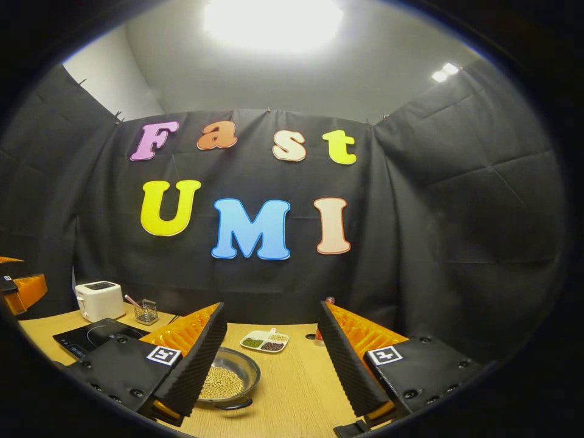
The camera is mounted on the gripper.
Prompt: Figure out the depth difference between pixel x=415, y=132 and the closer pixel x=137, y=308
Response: 25.7 centimetres

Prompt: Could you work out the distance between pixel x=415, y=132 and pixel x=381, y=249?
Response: 72.3 centimetres

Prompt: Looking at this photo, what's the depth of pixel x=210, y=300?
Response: 77.4 centimetres

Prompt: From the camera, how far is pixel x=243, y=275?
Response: 82.7 centimetres

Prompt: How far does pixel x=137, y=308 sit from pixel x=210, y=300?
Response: 35.3 centimetres

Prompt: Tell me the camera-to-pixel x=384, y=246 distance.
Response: 89.7 centimetres

